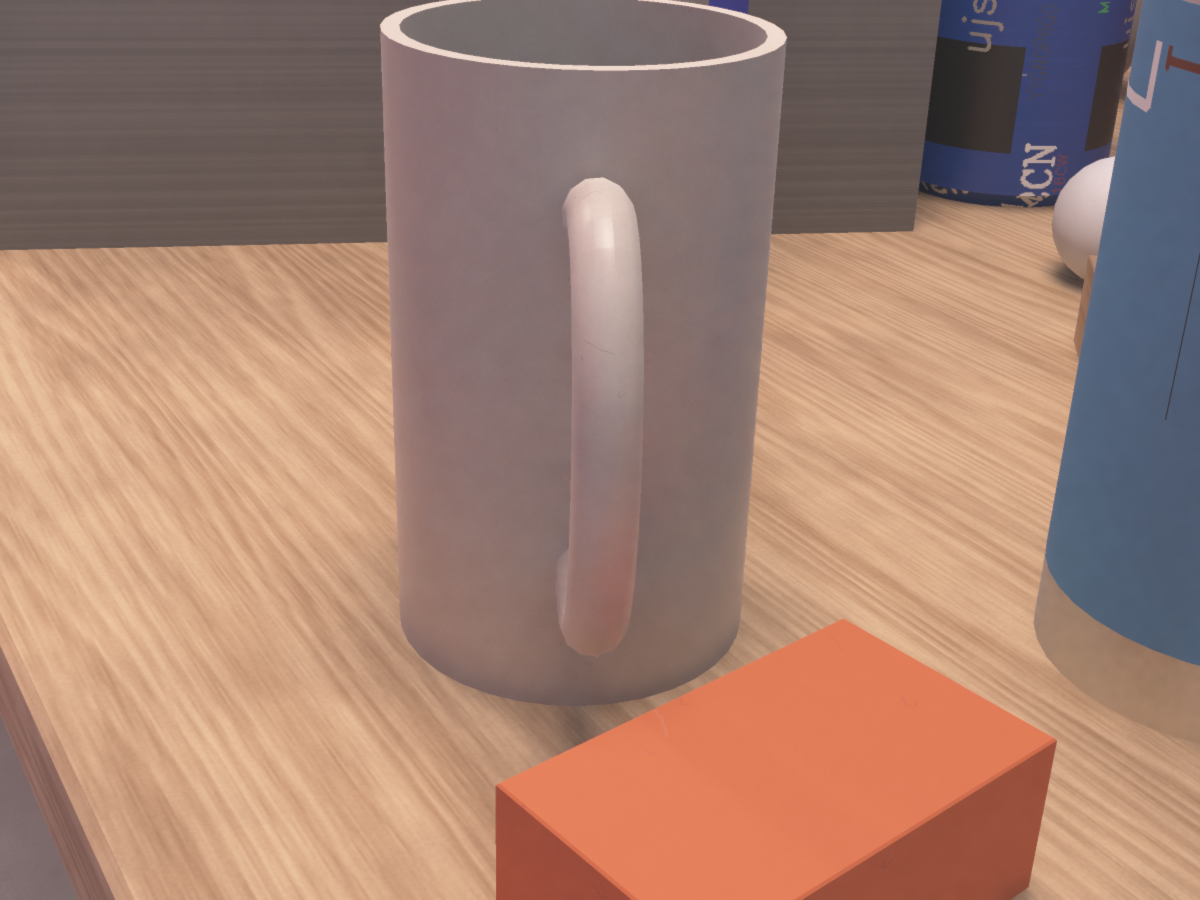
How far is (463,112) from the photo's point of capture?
0.225 m

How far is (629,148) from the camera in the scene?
22.3cm

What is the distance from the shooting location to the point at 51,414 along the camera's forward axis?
36.6 cm

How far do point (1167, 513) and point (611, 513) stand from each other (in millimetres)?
100

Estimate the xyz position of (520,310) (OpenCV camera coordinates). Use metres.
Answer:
(-0.012, -0.021, 0.234)

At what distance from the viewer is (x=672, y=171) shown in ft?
0.743

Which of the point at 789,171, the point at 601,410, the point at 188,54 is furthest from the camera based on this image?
the point at 789,171

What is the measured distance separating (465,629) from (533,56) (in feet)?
0.340

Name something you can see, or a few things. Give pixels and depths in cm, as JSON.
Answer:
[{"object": "mug", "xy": [508, 334], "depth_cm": 23.6}]

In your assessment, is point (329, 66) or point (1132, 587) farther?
point (329, 66)

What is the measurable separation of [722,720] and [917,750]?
0.089 feet

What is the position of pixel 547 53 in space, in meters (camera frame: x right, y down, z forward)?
(-0.010, -0.072, 0.277)

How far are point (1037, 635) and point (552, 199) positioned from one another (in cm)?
13.1

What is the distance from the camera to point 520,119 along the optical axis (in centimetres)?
22.1

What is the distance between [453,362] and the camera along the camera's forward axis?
0.244 metres

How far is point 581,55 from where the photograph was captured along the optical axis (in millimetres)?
278

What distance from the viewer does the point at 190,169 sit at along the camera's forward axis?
0.472 m

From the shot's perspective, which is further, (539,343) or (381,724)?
(381,724)
